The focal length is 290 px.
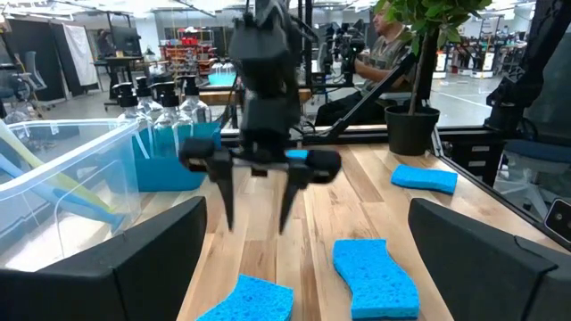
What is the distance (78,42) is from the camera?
418.7cm

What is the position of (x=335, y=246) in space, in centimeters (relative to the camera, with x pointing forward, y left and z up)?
(35.7, -5.9, -10.3)

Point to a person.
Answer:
[379,45]

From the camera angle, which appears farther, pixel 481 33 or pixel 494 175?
pixel 481 33

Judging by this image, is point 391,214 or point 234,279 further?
point 391,214

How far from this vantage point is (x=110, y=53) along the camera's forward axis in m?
4.28

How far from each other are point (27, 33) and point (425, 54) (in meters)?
5.25

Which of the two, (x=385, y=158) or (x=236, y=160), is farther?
(x=385, y=158)

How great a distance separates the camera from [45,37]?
4020 millimetres

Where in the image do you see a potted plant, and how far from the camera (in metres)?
(412,130), 0.663 metres

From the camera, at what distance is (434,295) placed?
300 mm

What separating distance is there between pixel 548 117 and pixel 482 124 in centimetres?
134.5

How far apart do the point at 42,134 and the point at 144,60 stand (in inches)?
178.43

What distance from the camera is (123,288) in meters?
0.06

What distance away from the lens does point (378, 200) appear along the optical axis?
1.618 feet

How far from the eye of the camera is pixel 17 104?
3.93 metres

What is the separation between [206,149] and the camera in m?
0.32

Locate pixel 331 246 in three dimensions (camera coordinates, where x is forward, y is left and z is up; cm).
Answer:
(38.1, -5.8, -11.0)

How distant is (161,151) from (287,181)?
0.33 metres
